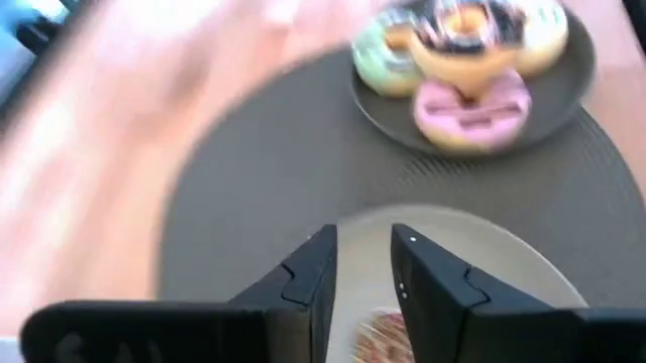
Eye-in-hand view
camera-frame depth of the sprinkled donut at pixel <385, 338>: 20 cm.
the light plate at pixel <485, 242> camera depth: 22 cm.
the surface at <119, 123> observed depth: 37 cm.
